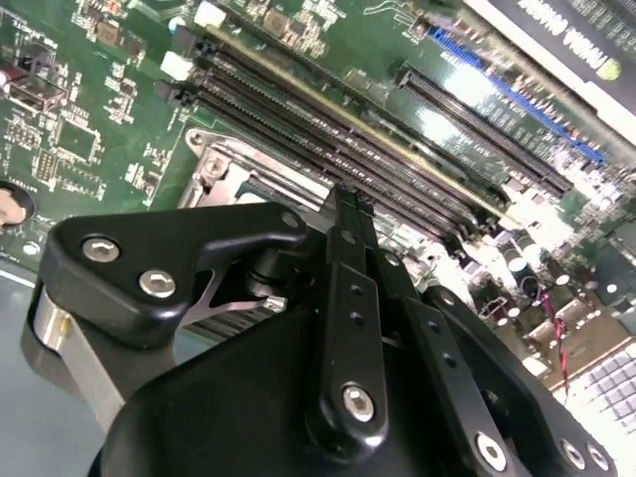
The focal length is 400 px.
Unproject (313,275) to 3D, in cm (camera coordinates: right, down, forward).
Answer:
(-0.1, 1.1, 10.7)

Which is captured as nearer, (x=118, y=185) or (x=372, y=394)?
(x=372, y=394)

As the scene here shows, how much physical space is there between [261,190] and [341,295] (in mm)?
101

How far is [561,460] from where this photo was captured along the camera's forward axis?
73mm

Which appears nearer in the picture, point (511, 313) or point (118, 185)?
point (118, 185)

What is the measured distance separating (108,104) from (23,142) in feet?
0.15

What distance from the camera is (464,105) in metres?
0.15

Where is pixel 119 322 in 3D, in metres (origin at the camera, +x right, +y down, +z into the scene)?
(-0.034, 0.015, 0.068)

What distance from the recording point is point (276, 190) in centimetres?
17.7

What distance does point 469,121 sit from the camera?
0.500ft

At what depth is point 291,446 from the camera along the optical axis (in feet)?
0.19

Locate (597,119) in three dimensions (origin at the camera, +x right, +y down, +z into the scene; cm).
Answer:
(6.7, -2.8, 9.2)

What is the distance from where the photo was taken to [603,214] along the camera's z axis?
0.603 feet

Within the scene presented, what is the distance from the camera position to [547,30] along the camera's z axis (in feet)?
0.27

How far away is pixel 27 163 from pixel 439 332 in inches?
7.55

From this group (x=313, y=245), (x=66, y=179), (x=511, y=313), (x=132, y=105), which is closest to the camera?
(x=313, y=245)

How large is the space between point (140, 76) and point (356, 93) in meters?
0.09

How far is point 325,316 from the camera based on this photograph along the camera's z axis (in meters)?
0.08

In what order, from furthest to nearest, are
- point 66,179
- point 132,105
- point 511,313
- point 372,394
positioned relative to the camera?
point 511,313 > point 66,179 > point 132,105 > point 372,394

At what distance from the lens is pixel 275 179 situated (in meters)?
0.17

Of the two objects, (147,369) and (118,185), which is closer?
(147,369)

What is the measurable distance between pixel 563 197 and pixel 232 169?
151 mm

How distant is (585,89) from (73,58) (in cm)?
17.3
